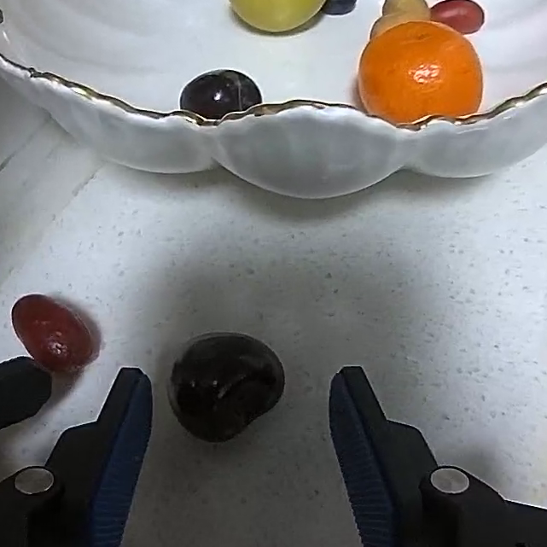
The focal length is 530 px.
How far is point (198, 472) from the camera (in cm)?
13.0
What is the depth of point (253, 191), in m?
0.188
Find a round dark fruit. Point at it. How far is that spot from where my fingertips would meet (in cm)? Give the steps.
Where the fingertips would meet: pixel (243, 383), depth ~ 12.9 cm
Round dark fruit: pixel (224, 377), depth ~ 12.3 cm
Ahead = object depth - fingertip depth = 12.3 - 12.9 = -0.6 cm
Right of the fingertips ~ -0.4 cm
Down from the fingertips ~ -0.3 cm
Straight-line distance = sqrt(ahead**2 + right**2 + down**2) = sqrt((-0.6)**2 + (-0.4)**2 + (-0.3)**2) = 0.8 cm
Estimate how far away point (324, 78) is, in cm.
21.2
